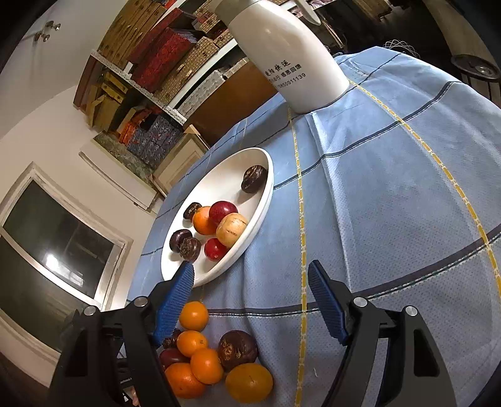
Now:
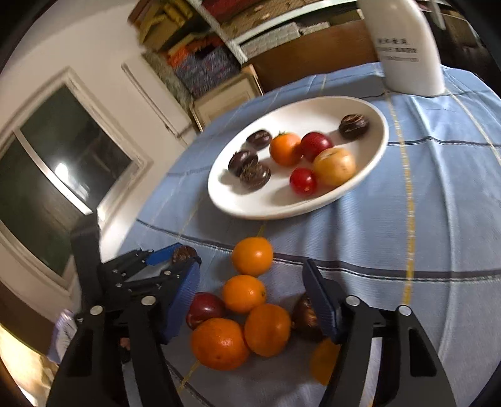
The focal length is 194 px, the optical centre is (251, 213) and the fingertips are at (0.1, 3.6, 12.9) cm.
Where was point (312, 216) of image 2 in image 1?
[229, 273]
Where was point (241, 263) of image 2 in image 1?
[184, 322]
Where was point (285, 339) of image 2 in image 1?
[218, 370]
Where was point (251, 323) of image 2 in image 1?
[193, 363]
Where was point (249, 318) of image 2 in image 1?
[191, 360]
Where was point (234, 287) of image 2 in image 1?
[181, 341]
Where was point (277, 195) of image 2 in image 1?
[206, 263]
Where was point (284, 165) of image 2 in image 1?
[208, 234]
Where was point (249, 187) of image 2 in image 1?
[188, 261]
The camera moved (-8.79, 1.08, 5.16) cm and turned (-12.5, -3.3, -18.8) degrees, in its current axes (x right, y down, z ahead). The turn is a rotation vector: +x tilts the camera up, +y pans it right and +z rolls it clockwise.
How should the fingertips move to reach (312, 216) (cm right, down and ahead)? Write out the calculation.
Same point in image 1: (229, 273)
Lens distortion: small
Corrected for the turn = (229, 273) rotated by (12.5, 3.3, 18.8) degrees = (230, 221)
Disparity in x = 230 - 312 = -82 px
Pixels from centre = 230 - 251 = -21 px
Depth = (focal length · move right - pixels from centre · move ahead) / disparity = (194 · (-8.79) - (-21) · 5.16) / (-82) = (-1705.26 - (-108.36)) / (-82) = -1596.9 / (-82) = 19.5 cm
Right of the camera ≈ 6.3 cm
Down from the camera ≈ 0.3 cm
Offset = (right, down, depth) - fingertips = (6.3, 0.3, 19.5) - (0.1, 3.6, 12.9) = (6.2, -3.3, 6.6) cm
Between the fingers? no
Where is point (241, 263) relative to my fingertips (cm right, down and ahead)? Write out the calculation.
Same point in image 1: (184, 322)
Lens distortion: too large to triangulate
Depth ≈ 16.4 cm
Right of the camera = (x - centre x) · depth / focal length = (241 - 251) · 16.4 / 194 = -0.8 cm
Down from the camera = (y - centre y) · depth / focal length = (263 - 213) · 16.4 / 194 = 4.2 cm
Offset = (right, down, depth) - fingertips = (-0.8, 4.2, 16.4) - (0.1, 3.6, 12.9) = (-0.9, 0.6, 3.5) cm
Between the fingers? no
